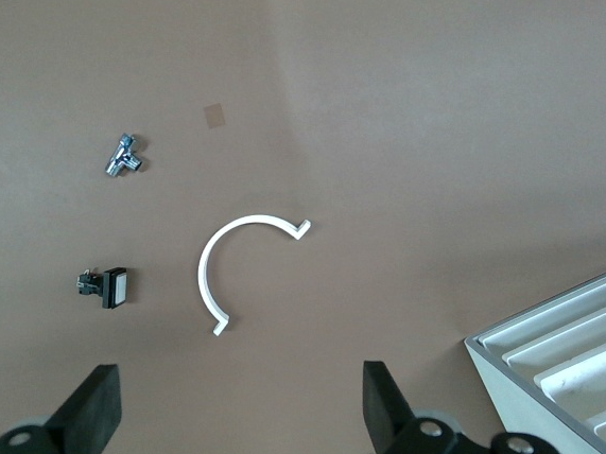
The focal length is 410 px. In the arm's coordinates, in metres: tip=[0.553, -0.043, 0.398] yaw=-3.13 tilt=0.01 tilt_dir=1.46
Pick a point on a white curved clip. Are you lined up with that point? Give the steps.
White curved clip: at (256, 219)
Spot straight below the gripper: (263, 231)
Offset right in the picture ≈ -0.009 m
Offset up in the picture ≈ 0.018 m
Picture right, in the arm's axes = (cos(yaw), sin(yaw)) = (cos(-3.13), sin(-3.13)) = (-1.000, -0.012)
Picture up, in the arm's axes = (-sin(yaw), cos(yaw)) = (0.012, -1.000)
Move = offset right × picture right + offset up × picture up = -0.009 × (-1.000, -0.012) + 0.018 × (0.012, -1.000) = (0.009, -0.018) m
New position = tip + move = (0.553, -0.043) + (0.009, -0.018) = (0.562, -0.061) m
Length of the move = √(0.009² + (-0.018)²) = 0.02012 m
Lined up (within 0.02 m)? 0.02012 ≥ 0.02, so no
